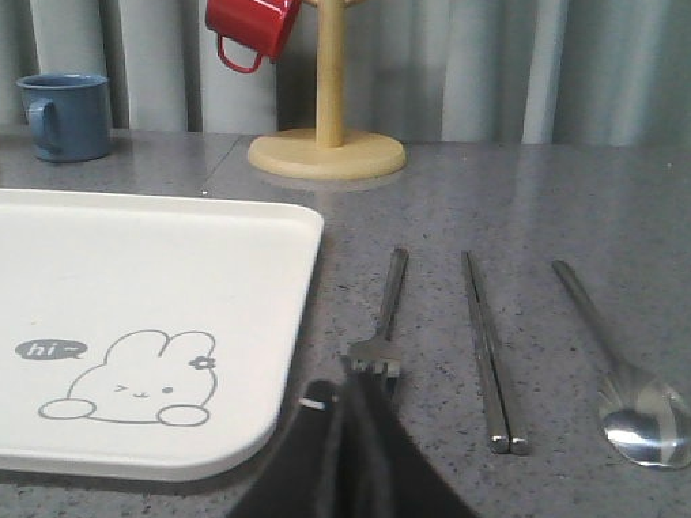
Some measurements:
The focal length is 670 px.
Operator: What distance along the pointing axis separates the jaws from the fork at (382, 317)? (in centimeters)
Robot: approx. 20.6 cm
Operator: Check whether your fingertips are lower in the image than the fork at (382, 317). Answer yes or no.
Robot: yes
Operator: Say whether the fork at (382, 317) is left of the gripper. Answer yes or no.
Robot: no
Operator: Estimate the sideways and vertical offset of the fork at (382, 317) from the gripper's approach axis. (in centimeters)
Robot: right: 2.1 cm, down: 8.2 cm
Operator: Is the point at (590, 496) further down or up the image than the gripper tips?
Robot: down
